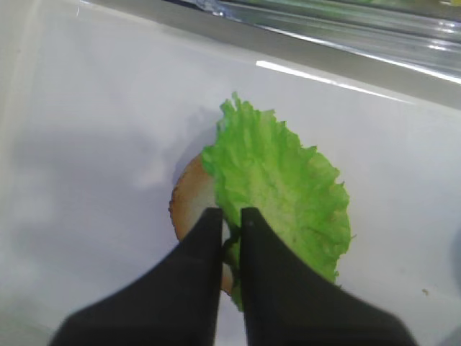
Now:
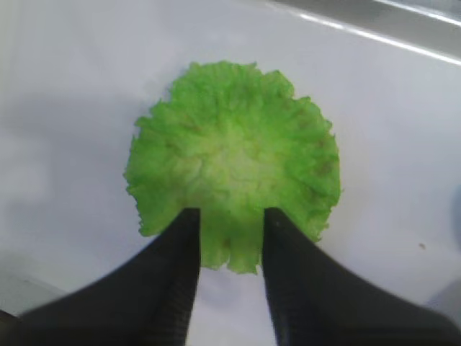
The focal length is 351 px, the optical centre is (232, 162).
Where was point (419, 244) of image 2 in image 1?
[422, 290]
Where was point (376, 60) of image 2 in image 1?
[370, 112]
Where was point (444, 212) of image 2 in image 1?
[444, 256]
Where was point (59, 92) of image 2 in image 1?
[73, 143]
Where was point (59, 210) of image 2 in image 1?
[69, 256]
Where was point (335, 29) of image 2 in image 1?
[330, 84]
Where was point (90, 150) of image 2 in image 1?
[100, 197]
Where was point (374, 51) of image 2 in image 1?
[367, 104]
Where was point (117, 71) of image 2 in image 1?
[127, 124]
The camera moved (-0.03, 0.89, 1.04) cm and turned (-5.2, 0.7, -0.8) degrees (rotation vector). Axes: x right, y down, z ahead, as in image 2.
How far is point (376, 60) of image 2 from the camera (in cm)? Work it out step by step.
Match in image 1: (370, 112)
Lens distortion: small
Without the rotation = (370, 112) rotated by (5.2, -0.7, 0.8) degrees = (368, 81)
Shift in y = 81 − 60 = 21 px
Pixels from centre = 81 − 162 = -81 px
Depth = (focal length × move down − pixels from centre × move ahead) / shift = (351 × 0.89 − (-81) × 1.04) / 21 = (312.39 − (-84.24)) / 21 = 396.63 / 21 = 18.9 cm
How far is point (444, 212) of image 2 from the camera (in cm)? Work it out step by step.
Match in image 1: (444, 256)
Lens distortion: small
Without the rotation = (444, 256) rotated by (5.2, -0.7, 0.8) degrees = (433, 225)
Shift in y = 225 − 212 = 13 px
Pixels from centre = 225 − 162 = 63 px
Depth = (focal length × move down − pixels from centre × move ahead) / shift = (351 × 0.89 − 63 × 1.04) / 13 = (312.39 − 65.52) / 13 = 246.87 / 13 = 19.0 cm
